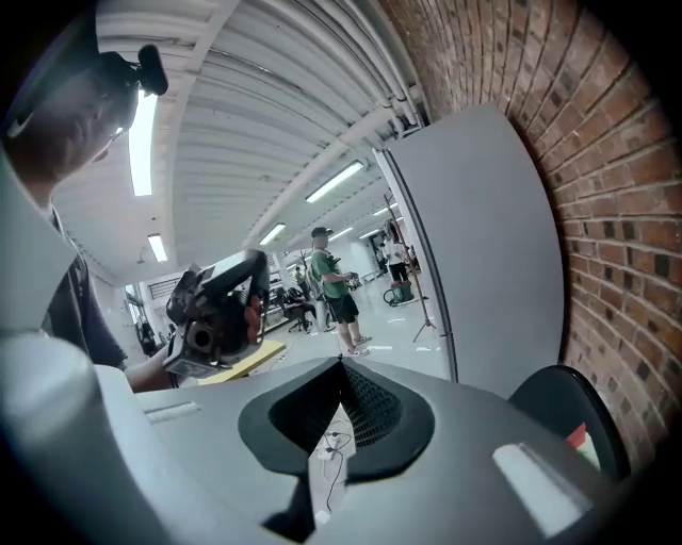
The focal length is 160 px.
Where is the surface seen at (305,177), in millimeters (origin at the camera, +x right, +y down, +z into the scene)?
(-568, -1637, 2358)

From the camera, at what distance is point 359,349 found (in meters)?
2.14

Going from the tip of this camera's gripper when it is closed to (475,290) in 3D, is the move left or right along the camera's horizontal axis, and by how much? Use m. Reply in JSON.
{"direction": "right", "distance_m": 0.506}

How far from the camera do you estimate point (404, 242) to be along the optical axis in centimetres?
166.3

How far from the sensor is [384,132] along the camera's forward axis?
76.37 inches

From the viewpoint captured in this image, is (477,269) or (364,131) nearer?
(477,269)

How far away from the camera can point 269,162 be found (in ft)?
6.25

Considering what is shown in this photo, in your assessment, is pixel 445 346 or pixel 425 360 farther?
pixel 425 360

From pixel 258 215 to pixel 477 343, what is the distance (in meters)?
3.91

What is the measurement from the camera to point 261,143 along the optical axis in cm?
153.1

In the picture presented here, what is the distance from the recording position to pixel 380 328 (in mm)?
2552

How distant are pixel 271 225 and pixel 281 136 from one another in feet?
6.97

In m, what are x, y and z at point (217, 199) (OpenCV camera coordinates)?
(-1.996, -1.280, 2.127)

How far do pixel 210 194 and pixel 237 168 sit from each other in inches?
25.21

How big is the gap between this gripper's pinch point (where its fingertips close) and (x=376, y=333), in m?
2.54

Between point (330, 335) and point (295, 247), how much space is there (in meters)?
2.58

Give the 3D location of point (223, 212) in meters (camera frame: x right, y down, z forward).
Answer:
(-2.162, -1.214, 2.500)

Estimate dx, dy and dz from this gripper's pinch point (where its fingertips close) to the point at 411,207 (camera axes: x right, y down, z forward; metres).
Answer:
(0.279, -0.323, 0.453)

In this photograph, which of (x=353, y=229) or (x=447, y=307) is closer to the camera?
(x=447, y=307)

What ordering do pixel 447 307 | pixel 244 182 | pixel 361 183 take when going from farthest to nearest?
pixel 361 183 → pixel 244 182 → pixel 447 307

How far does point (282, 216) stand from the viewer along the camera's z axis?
334.0cm

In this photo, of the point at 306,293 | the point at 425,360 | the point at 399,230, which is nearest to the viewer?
the point at 425,360

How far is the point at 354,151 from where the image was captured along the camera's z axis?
2.18 meters

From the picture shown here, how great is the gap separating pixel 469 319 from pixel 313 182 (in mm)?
3129

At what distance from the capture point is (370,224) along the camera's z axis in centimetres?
434.4

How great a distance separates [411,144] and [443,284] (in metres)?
0.56

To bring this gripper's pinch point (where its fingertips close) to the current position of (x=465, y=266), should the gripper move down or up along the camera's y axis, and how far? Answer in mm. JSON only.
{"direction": "up", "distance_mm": 94}
